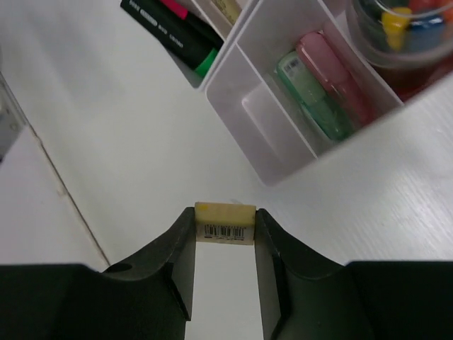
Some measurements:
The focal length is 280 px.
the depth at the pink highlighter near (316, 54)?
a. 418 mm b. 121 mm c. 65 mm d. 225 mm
d
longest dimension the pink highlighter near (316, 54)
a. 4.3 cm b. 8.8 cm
b
